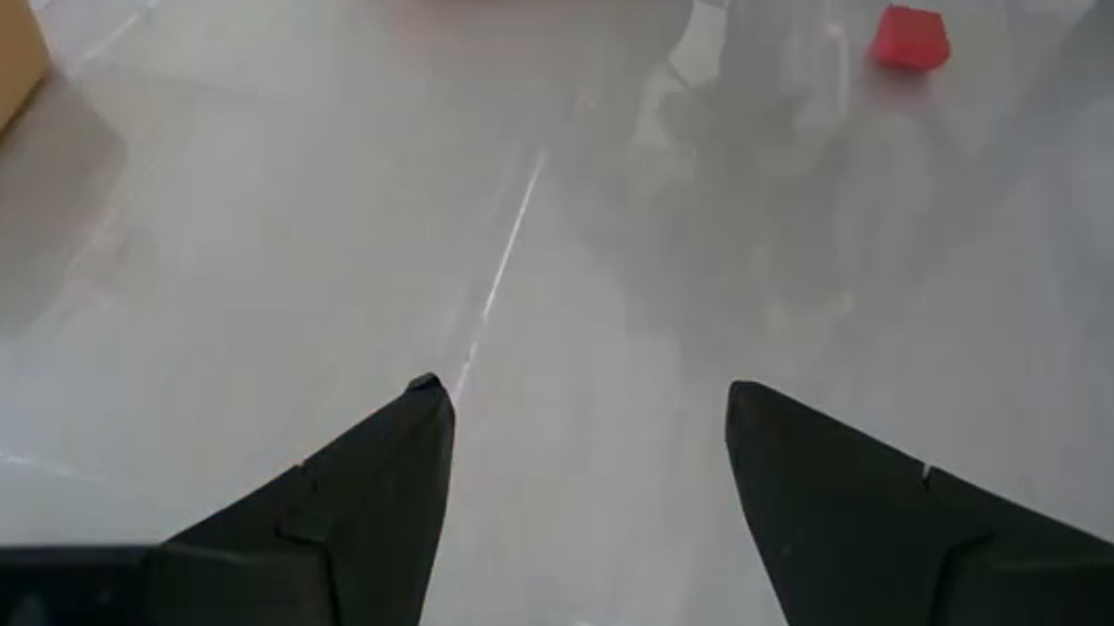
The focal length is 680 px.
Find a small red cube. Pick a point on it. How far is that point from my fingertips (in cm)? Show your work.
Where the fingertips would meet: pixel (594, 408), depth ≈ 11.0 cm
Small red cube: pixel (910, 40), depth ≈ 36.1 cm
Forward = object depth - fingertip depth = 36.1 - 11.0 = 25.1 cm
Right of the fingertips ≈ 19.4 cm
Down from the fingertips ≈ -15.3 cm
Distance = sqrt(forward^2 + right^2 + down^2) = sqrt(25.1^2 + 19.4^2 + (-15.3)^2) = 35.2 cm
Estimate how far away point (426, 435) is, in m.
0.087
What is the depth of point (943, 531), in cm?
6.1
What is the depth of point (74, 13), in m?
0.370
